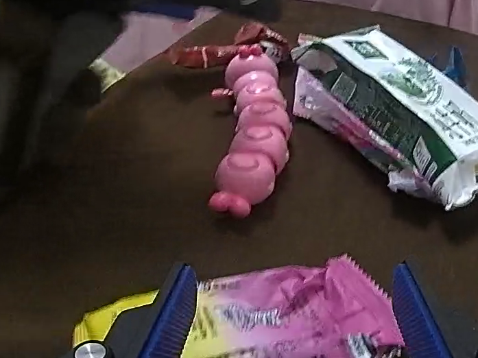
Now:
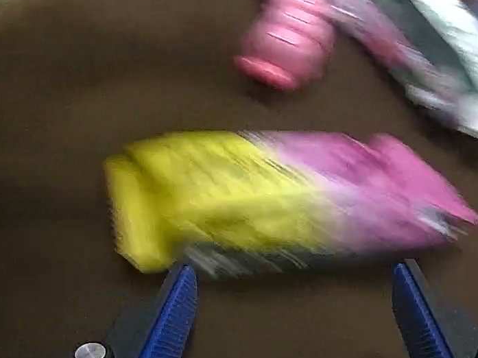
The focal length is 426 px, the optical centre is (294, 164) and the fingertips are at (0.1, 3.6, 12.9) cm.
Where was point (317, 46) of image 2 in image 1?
[270, 162]
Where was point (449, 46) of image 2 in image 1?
[417, 115]
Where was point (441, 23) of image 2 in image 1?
[406, 91]
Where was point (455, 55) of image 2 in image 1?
[425, 123]
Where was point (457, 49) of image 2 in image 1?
[426, 115]
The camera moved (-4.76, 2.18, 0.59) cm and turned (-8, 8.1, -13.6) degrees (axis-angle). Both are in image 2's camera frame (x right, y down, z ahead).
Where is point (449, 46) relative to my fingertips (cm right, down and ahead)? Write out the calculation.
Same point in image 1: (417, 115)
Lens distortion: too large to triangulate
Depth by eye ≈ 22.9 cm
Right of the camera ≈ 9.0 cm
Down from the camera ≈ -6.9 cm
From the fingertips = (right, down, depth) - fingertips = (9.0, -6.9, 22.9) - (0.1, 3.6, 12.9) = (8.9, -10.5, 10.0) cm
Between the fingers? no
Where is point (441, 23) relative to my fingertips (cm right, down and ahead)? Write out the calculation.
Same point in image 1: (406, 91)
Lens distortion: too large to triangulate
Depth by eye ≈ 23.7 cm
Right of the camera ≈ 8.9 cm
Down from the camera ≈ -8.6 cm
From the fingertips = (right, down, depth) - fingertips = (8.9, -8.6, 23.7) - (0.1, 3.6, 12.9) = (8.8, -12.2, 10.8) cm
Between the fingers? no
